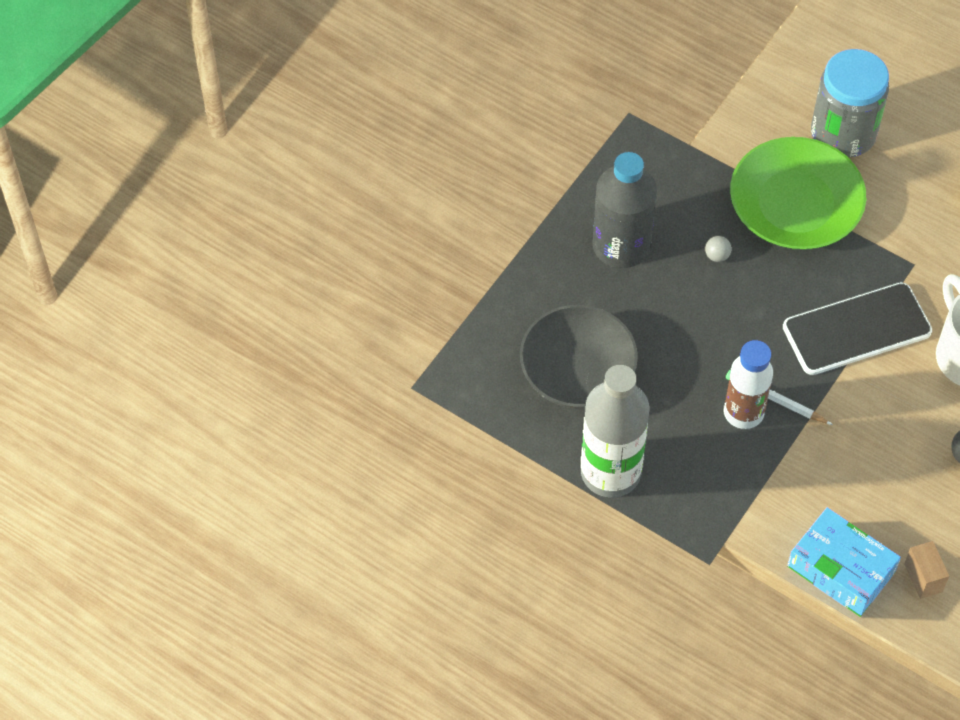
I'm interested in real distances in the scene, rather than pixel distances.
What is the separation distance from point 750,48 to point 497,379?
132.8 cm

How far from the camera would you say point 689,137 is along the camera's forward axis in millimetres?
3444

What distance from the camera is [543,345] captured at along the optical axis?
2.380 m

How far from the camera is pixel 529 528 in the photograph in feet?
10.209

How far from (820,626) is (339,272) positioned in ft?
2.877

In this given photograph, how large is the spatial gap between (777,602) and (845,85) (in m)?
0.885

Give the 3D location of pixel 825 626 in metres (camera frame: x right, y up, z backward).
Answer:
(0.467, -0.360, -3.036)

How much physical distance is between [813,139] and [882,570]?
0.534m

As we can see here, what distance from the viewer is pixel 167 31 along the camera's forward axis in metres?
3.551

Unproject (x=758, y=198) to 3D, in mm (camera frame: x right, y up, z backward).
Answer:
(308, 179, -2483)

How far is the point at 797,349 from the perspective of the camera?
2.381 meters

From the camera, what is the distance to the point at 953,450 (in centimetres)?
230.2

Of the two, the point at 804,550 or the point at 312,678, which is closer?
the point at 804,550

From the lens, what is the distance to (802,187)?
2.490 metres

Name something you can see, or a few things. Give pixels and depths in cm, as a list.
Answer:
- bowl (574, 352): 238.5 cm
- jar (851, 101): 242.5 cm

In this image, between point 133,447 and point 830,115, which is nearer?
point 830,115

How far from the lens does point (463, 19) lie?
3561mm

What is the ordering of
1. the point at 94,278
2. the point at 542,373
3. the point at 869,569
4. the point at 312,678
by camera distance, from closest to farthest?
the point at 869,569 < the point at 542,373 < the point at 312,678 < the point at 94,278
